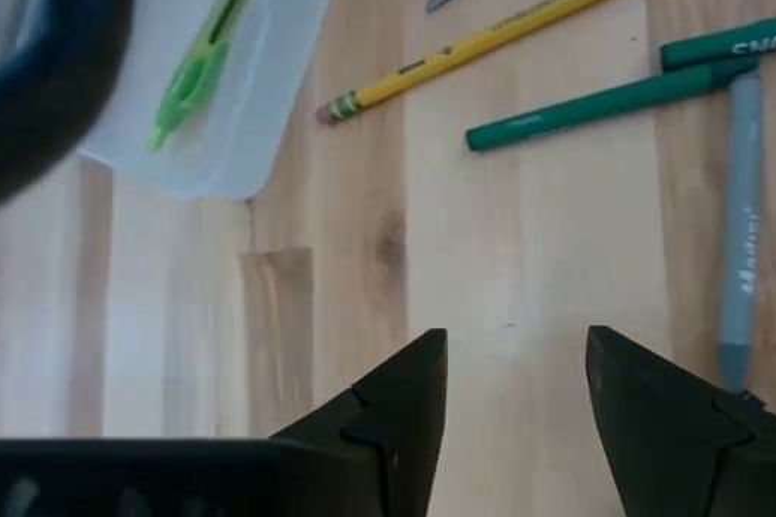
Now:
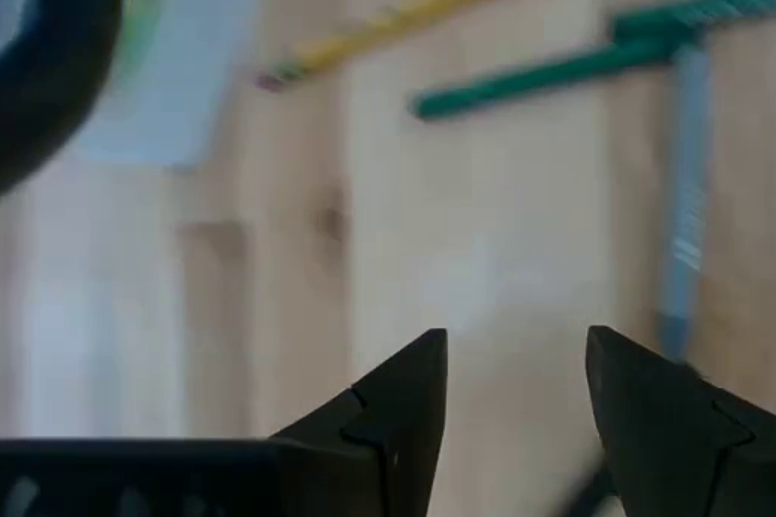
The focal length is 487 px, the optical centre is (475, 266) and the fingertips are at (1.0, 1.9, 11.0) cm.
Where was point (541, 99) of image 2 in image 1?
[593, 128]
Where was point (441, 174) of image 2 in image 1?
[495, 201]
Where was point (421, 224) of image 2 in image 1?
[475, 249]
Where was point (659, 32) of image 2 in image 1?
[712, 61]
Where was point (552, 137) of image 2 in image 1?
[604, 164]
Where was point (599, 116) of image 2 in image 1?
[652, 143]
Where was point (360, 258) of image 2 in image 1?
[412, 280]
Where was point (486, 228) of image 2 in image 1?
[539, 252]
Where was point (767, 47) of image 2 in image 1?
out of view
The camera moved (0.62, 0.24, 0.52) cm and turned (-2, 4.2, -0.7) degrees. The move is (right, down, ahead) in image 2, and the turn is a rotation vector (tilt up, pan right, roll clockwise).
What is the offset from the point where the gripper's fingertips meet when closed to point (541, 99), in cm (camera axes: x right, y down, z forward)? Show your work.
Match in image 1: (593, 128)
Lens distortion: small
Without the rotation = (593, 128) rotated by (2, -4.2, 0.7) degrees = (559, 113)
Shift in x = 559 - 541 = 18 px
Pixels from centre = 559 - 475 = 84 px
Depth = (focal length × move right - pixels from centre × move ahead) / shift = (487 × 0.62 - 84 × 0.52) / 18 = (301.94 - 43.68) / 18 = 258.26 / 18 = 14.3 cm
Right of the camera = (x - centre x) × depth / focal length = (541 - 475) × 14.3 / 487 = 1.9 cm
Down from the camera = (y - centre y) × depth / focal length = (99 - 266) × 14.3 / 487 = -4.9 cm
From the fingertips = (right, down, depth) - fingertips = (1.9, -4.9, 14.3) - (1.0, 1.9, 11.0) = (0.9, -6.8, 3.3) cm
If I closed now, would that point be between the fingertips? no
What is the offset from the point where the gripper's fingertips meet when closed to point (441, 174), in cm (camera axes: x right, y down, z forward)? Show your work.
Match in image 1: (495, 201)
Lens distortion: small
Without the rotation = (495, 201) rotated by (2, -4.2, 0.7) degrees = (460, 184)
Shift in x = 460 - 441 = 19 px
Pixels from centre = 460 - 475 = -15 px
Depth = (focal length × move right - pixels from centre × move ahead) / shift = (487 × 0.62 - (-15) × 0.52) / 19 = (301.94 - (-7.8)) / 19 = 309.74 / 19 = 16.3 cm
Right of the camera = (x - centre x) × depth / focal length = (441 - 475) × 16.3 / 487 = -1.1 cm
Down from the camera = (y - centre y) × depth / focal length = (174 - 266) × 16.3 / 487 = -3.1 cm
From the fingertips = (right, down, depth) - fingertips = (-1.1, -3.1, 16.3) - (1.0, 1.9, 11.0) = (-2.1, -5.0, 5.3) cm
If I closed now, would that point be between the fingertips? no
